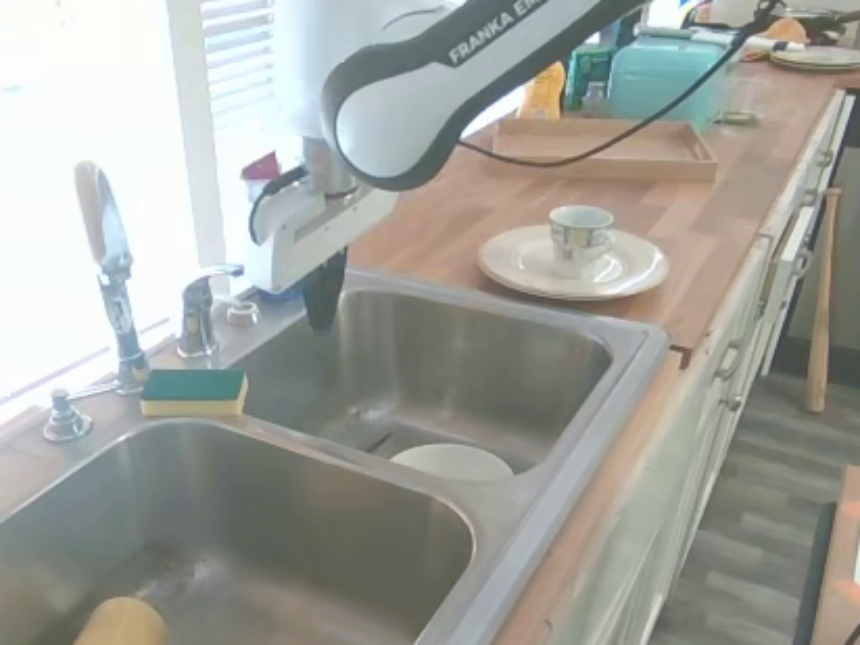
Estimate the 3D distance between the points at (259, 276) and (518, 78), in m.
0.281
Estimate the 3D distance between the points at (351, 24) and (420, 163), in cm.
13.8
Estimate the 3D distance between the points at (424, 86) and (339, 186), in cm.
17.7
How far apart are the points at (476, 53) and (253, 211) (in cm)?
22.9
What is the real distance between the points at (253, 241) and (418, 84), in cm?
21.6
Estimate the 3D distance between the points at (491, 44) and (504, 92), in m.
0.031
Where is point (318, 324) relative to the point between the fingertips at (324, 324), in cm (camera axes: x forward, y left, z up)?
-0.8, 0.6, -0.1
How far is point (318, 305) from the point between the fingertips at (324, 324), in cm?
3.5
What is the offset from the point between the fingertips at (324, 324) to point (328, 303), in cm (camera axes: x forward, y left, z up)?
-3.2, -0.5, 1.7
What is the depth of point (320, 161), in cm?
68.2
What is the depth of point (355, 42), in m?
0.623
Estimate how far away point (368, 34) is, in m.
0.623
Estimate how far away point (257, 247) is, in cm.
69.7
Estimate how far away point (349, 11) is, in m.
0.607
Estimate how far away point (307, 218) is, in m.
0.710
